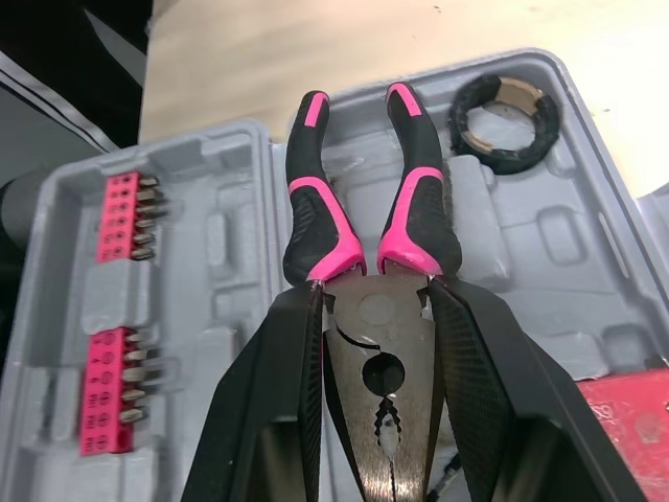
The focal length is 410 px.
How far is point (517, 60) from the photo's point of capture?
17.7 centimetres

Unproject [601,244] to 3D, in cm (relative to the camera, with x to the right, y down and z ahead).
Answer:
(9.8, -0.2, 15.0)

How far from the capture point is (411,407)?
0.081 metres

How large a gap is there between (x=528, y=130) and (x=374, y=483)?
0.156 meters

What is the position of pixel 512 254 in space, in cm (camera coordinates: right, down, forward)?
(6.7, 0.2, 15.5)

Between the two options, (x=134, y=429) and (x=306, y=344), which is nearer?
(x=306, y=344)

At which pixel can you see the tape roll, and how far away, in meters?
(505, 119), 0.179 meters

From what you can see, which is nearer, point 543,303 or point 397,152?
point 543,303

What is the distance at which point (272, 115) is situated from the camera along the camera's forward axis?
22.5cm

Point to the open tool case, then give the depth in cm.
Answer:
(210,314), 17.3 cm

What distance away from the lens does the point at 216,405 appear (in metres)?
0.062

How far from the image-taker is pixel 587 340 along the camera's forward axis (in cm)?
13.2

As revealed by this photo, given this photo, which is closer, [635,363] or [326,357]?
[326,357]

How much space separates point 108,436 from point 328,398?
0.362 feet

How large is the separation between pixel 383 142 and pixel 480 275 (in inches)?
3.11

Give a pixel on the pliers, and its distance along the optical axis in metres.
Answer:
(420,225), 0.113 metres

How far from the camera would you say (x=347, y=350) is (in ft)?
0.291

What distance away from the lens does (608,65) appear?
195 mm

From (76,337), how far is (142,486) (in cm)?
7.4

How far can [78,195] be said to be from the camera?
206 mm
